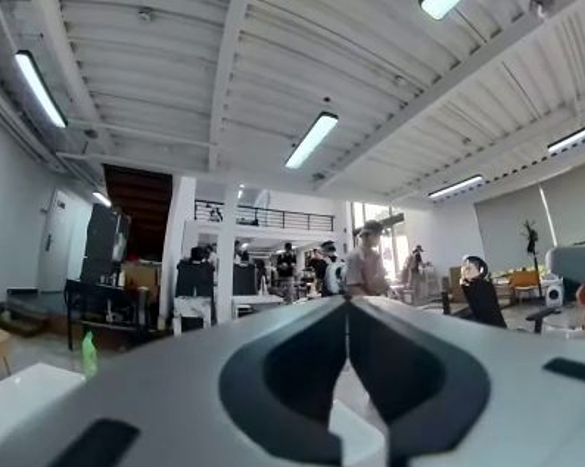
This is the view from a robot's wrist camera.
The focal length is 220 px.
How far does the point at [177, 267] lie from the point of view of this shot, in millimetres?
approximately 3452 mm

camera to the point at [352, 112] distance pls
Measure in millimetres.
approximately 2171 mm

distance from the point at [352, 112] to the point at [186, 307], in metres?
approximately 3.055 m

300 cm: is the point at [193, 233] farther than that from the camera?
yes

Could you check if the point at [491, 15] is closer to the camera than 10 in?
no

